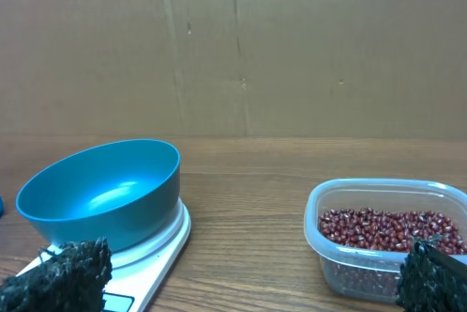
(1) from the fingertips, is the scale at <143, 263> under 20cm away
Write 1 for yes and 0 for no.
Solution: 0
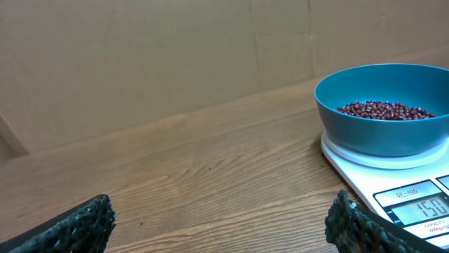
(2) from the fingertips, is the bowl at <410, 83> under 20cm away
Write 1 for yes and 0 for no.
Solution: 0
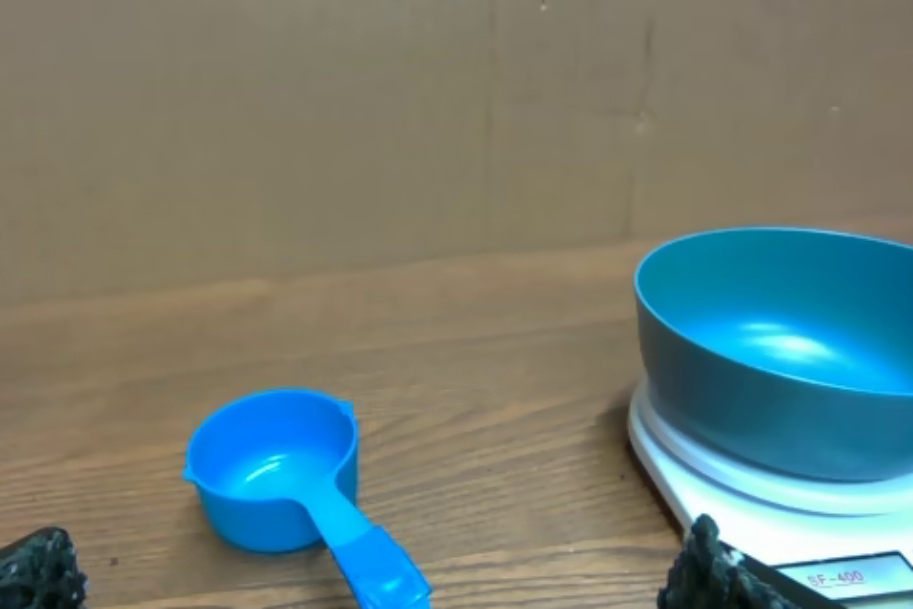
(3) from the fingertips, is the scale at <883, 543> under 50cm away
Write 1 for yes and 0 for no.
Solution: 1
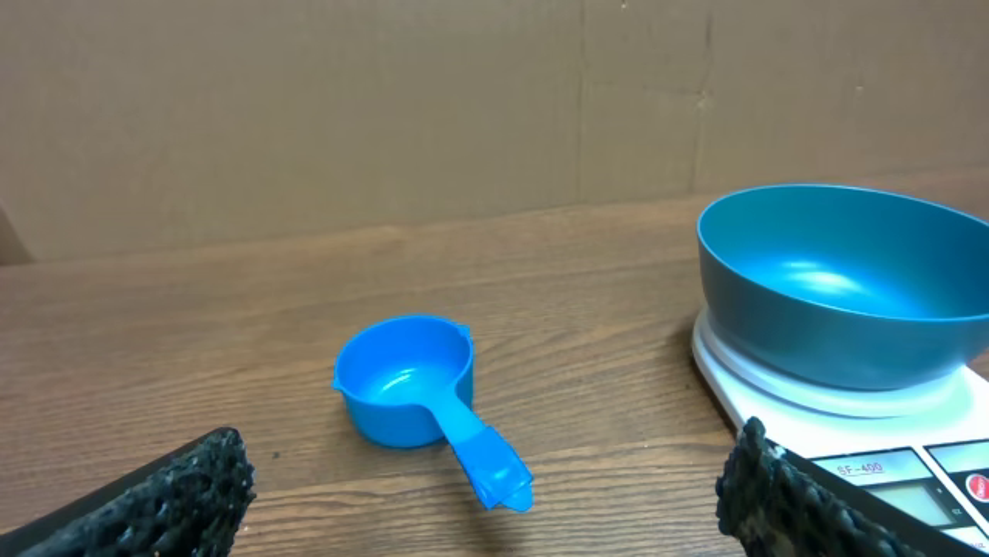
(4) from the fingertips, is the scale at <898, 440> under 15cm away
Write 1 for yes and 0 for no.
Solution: 0
